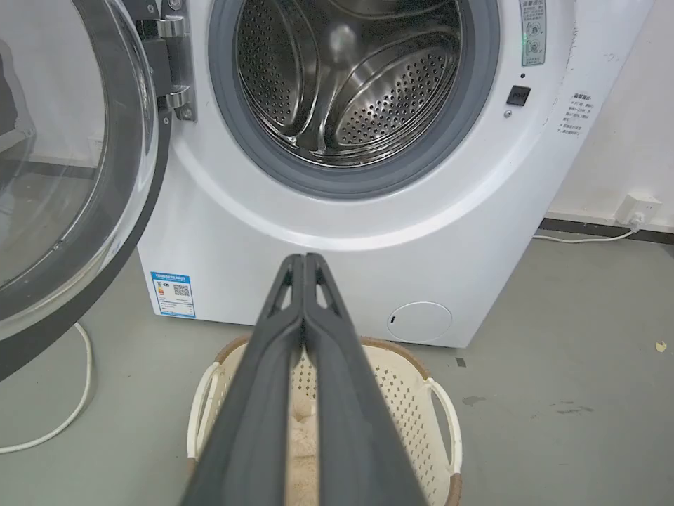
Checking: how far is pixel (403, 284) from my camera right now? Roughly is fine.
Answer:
23 in.
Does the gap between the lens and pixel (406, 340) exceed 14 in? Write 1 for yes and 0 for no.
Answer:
1
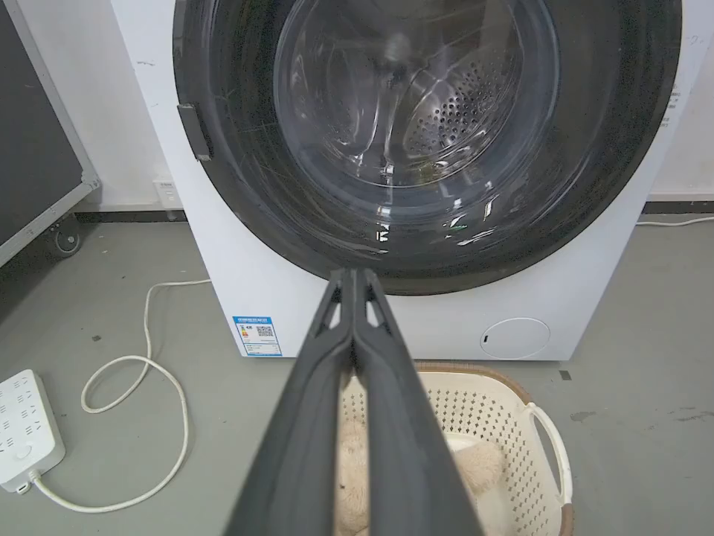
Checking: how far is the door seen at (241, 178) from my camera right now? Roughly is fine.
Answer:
17 in.
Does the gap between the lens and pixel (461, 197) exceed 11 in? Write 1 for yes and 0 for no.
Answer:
1
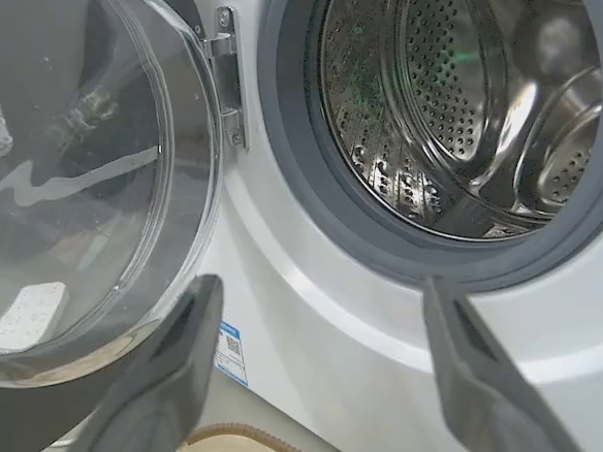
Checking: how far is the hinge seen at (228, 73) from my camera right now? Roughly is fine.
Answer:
21 in.
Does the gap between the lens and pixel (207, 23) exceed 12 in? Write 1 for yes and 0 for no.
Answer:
1
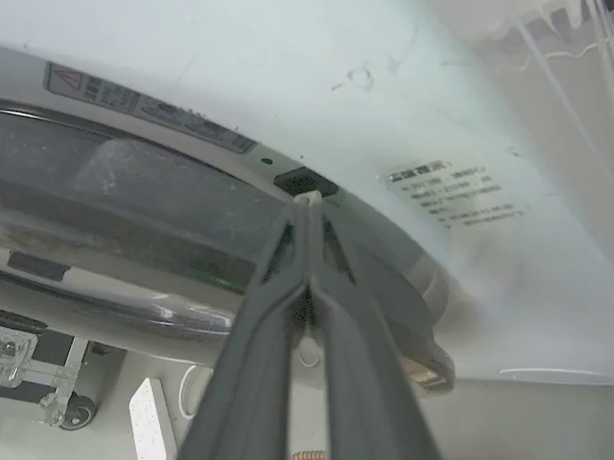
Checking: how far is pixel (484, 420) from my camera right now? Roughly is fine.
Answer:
23 in.
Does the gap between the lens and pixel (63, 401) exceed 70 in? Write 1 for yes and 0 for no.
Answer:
0
